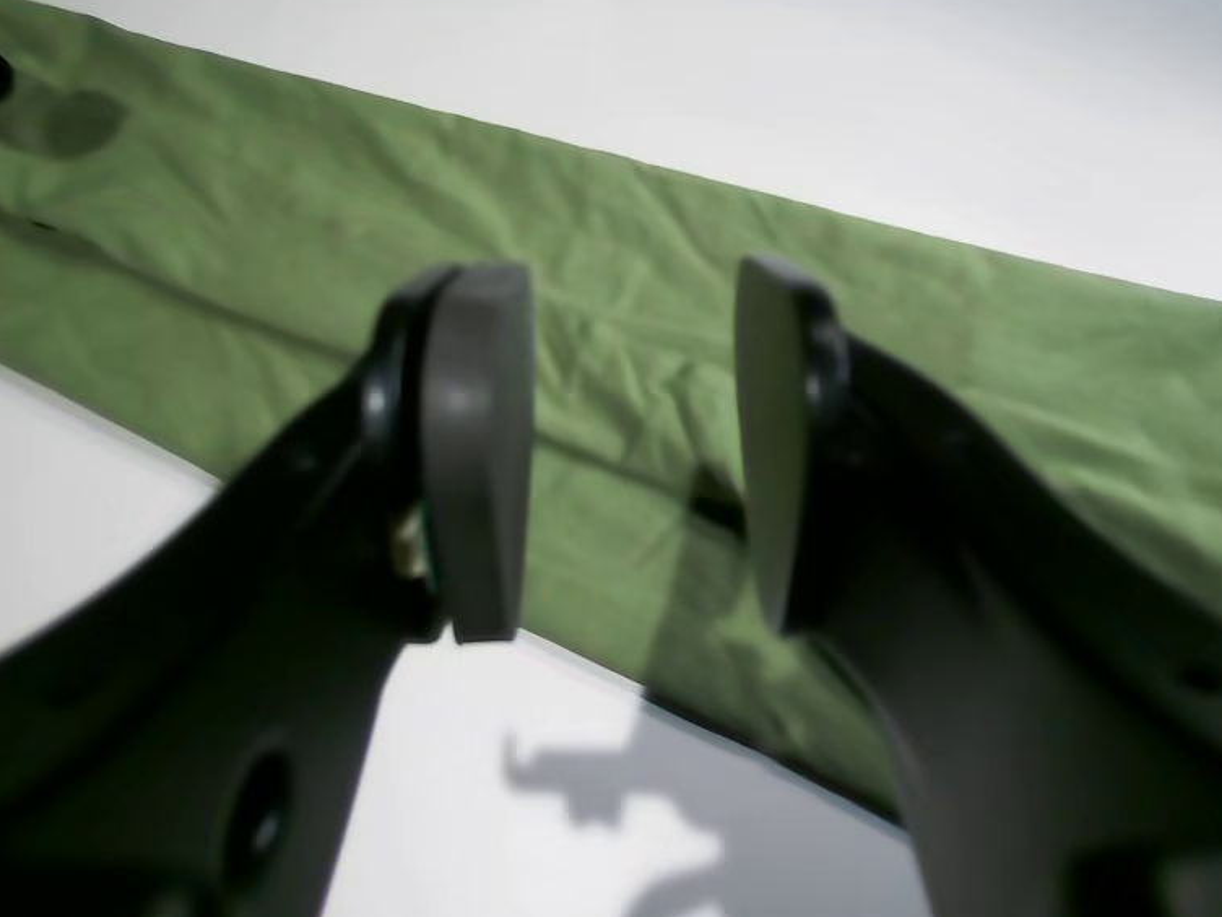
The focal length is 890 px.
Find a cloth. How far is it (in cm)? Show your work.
Position in the image: (176, 230)
Opposite edges: (639, 680), (753, 193)
Size in pixels = √((753 − 639)² + (680 − 193)²) = 500 px
Physical size ≈ 18.7 cm
Depth = focal length × physical size ÷ size in pixels = 890 × 18.7 ÷ 500 = 33.3 cm
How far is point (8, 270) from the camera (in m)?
0.351
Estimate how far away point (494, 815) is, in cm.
27.2
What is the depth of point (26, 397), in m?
0.331
